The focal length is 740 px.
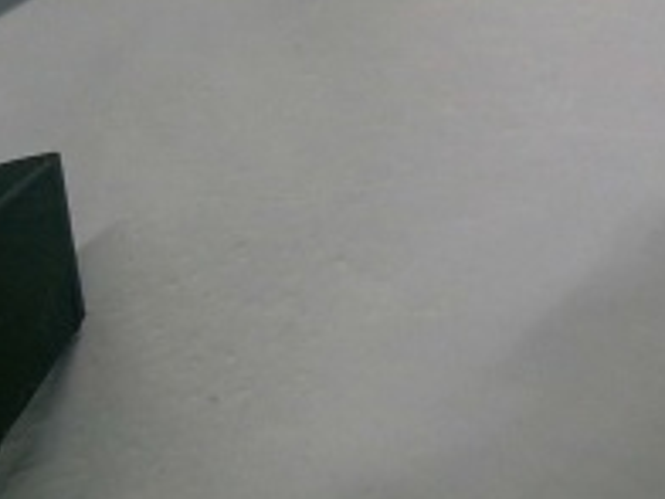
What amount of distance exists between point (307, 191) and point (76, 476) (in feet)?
0.156

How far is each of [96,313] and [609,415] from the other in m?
0.069

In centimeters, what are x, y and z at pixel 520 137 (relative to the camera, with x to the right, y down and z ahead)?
(2.9, -1.7, 10.9)

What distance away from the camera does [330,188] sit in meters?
0.107

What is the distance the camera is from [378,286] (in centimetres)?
10.1

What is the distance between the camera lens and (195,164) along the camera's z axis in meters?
0.109

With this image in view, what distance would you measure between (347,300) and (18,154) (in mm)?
54

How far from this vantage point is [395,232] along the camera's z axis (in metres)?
0.104

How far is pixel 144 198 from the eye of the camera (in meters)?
0.107

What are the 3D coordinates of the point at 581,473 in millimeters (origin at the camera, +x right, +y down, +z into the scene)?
(31, 28, 92)

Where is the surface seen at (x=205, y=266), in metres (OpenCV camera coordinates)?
(-0.017, 0.002, 0.103)

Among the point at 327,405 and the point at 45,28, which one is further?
the point at 45,28

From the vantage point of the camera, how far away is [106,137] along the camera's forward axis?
11.1 centimetres

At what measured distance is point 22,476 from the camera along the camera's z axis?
0.094 m

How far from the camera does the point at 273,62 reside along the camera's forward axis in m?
0.115

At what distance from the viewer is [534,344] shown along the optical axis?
98mm

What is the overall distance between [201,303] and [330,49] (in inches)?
1.77

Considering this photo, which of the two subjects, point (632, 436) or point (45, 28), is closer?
point (632, 436)

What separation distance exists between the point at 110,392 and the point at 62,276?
0.060ft

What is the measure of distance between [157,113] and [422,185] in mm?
41

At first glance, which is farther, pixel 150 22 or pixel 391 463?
pixel 150 22
